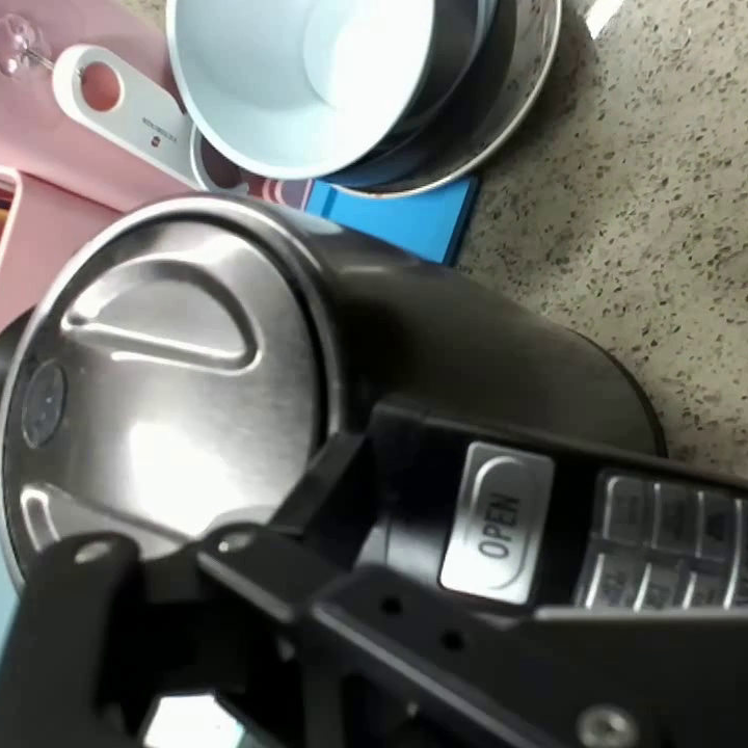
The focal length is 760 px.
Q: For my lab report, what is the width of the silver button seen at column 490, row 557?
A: 18 mm
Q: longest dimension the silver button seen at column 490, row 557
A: 30 mm
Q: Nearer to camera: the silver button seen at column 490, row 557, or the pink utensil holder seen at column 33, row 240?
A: the silver button
